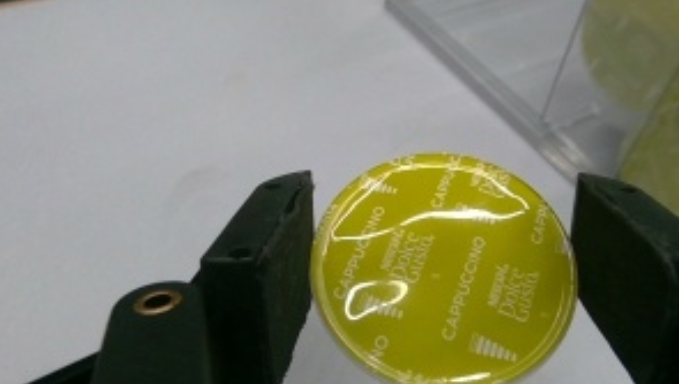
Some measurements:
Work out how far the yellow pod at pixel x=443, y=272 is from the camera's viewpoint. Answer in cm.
9.5 centimeters
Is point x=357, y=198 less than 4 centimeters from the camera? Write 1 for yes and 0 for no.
0
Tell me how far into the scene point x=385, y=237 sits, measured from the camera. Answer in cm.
10.0 centimeters
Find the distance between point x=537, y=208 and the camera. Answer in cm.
10.1 centimeters
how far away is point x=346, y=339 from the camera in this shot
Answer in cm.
9.3 centimeters
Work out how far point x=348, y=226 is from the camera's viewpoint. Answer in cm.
10.3 centimeters
